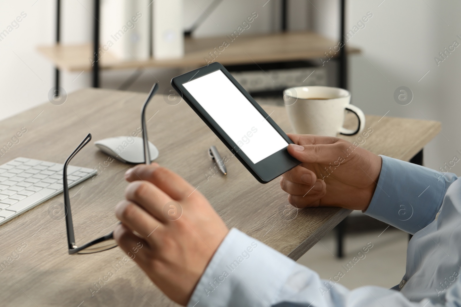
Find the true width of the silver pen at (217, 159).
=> 0.4 inches
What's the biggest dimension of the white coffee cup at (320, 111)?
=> 4.9 inches
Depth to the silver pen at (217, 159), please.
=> 39.3 inches
